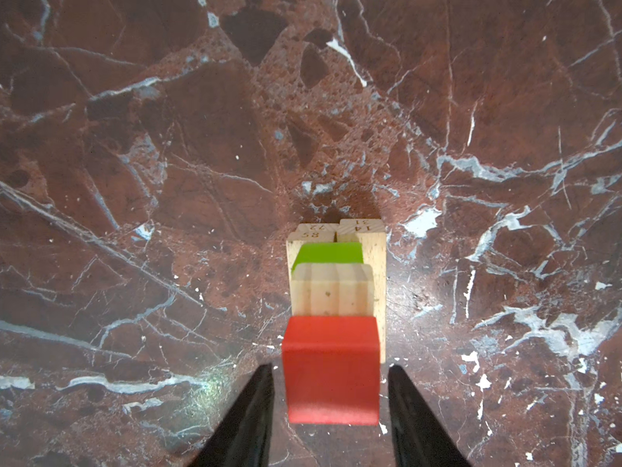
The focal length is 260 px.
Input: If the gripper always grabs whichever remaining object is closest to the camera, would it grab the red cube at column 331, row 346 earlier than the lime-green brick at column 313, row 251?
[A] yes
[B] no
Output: A
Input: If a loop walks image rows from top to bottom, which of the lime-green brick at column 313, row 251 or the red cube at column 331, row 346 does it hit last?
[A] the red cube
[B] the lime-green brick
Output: A
